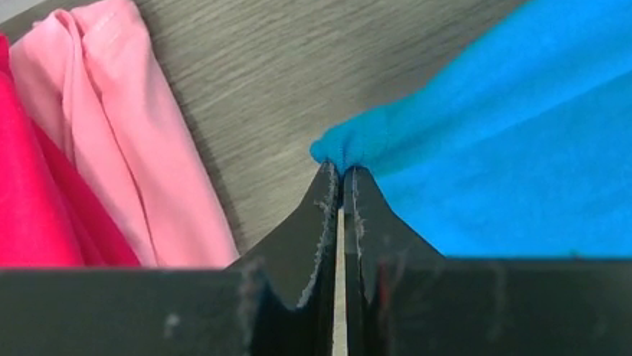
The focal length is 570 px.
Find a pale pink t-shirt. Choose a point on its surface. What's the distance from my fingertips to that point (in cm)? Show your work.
Where the fingertips would meet: at (345, 177), depth ≈ 14.9 cm
Pale pink t-shirt: at (134, 140), depth ≈ 24.5 cm
Ahead = object depth - fingertip depth = 24.5 - 14.9 = 9.6 cm
Right of the fingertips ≈ -9.4 cm
Down from the fingertips ≈ -0.4 cm
Total distance = sqrt(ahead^2 + right^2 + down^2) = sqrt(9.6^2 + (-9.4)^2 + (-0.4)^2) = 13.4 cm
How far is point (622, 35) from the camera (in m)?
0.23
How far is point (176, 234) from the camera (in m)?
0.24
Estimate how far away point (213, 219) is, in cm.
24.6
